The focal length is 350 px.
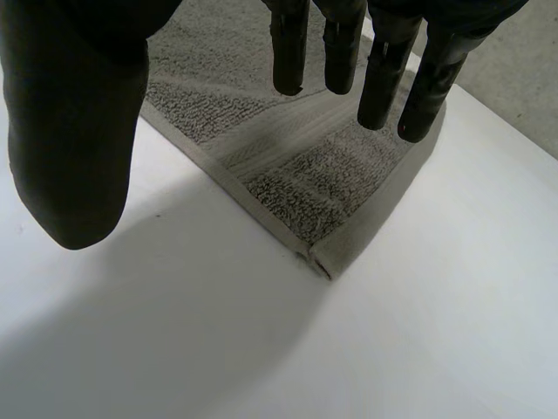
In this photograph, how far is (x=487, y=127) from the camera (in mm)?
505

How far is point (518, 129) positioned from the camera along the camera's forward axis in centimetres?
56.1

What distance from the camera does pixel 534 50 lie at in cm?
51.1

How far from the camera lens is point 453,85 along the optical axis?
57.0 cm

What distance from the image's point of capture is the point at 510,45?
52.5 centimetres

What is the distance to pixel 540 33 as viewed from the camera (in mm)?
501

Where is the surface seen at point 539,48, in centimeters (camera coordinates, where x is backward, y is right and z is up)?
(-50.8, 39.3, 23.6)

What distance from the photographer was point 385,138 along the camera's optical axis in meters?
0.376

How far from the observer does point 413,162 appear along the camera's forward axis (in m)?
0.367

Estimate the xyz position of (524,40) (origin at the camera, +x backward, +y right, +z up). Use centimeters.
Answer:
(-51.4, 37.5, 25.1)

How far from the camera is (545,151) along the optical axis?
0.544 m
